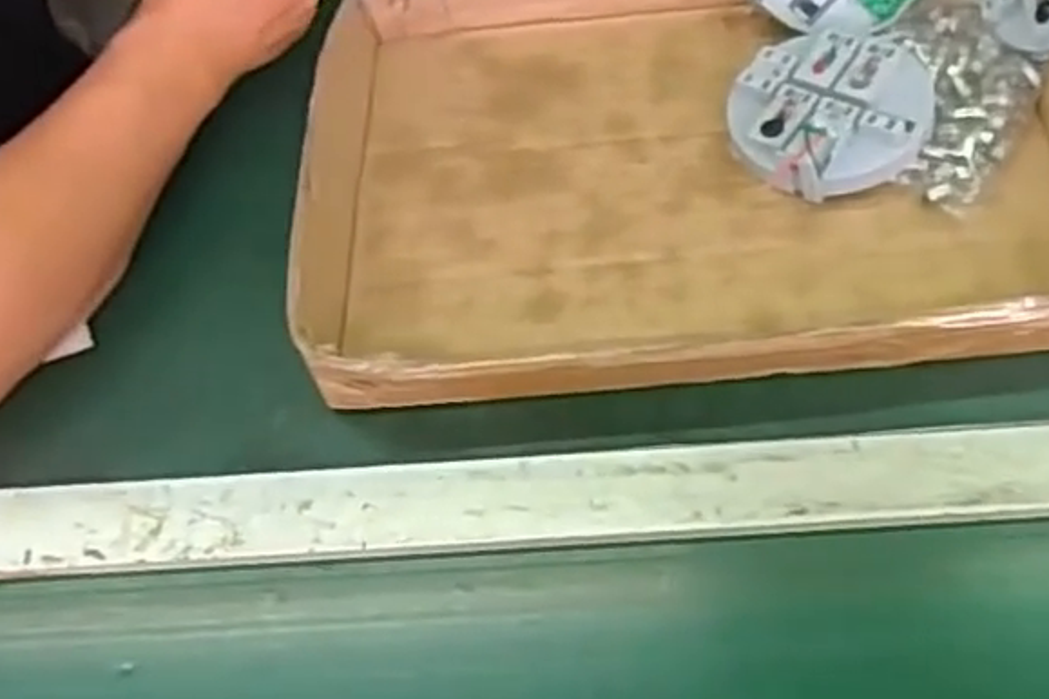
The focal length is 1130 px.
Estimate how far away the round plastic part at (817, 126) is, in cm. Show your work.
Edges: (725, 116), (934, 116)
True size ≈ 10.8 cm
Size in pixels = 934 - 725 = 209 px
Depth = focal length × true size / size in pixels = 1130 × 10.8 / 209 = 58.4 cm
